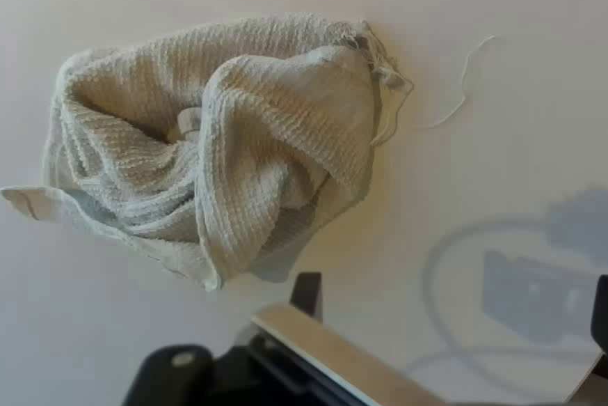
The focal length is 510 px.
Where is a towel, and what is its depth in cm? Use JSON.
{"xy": [220, 121], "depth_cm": 31.4}
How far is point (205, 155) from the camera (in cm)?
31.8
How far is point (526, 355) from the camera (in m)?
0.396
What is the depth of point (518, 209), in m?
0.351
